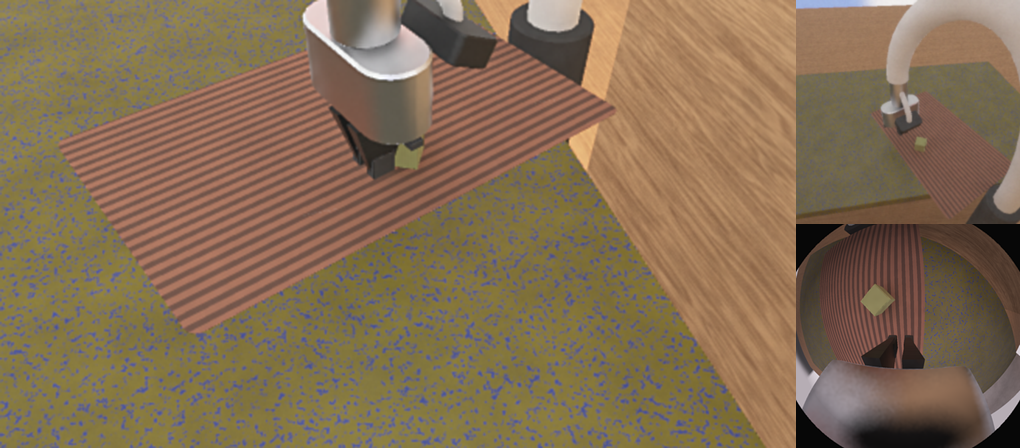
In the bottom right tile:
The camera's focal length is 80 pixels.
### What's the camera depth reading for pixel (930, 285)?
From the lens, pixel (930, 285) is about 0.106 meters away.

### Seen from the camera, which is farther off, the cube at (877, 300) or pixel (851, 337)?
Checking the cube at (877, 300) against pixel (851, 337), the farther from the camera turns out to be pixel (851, 337).

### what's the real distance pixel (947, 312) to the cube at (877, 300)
The distance of pixel (947, 312) from the cube at (877, 300) is about 0.112 meters.

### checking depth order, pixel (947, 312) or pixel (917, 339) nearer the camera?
Pixel (947, 312) and pixel (917, 339) differ in depth, and the closer of them is pixel (947, 312).

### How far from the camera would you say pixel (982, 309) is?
Pixel (982, 309) sits 0.112 meters from the camera.

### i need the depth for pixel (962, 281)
The distance between the camera and pixel (962, 281) comes out to 0.096 meters.

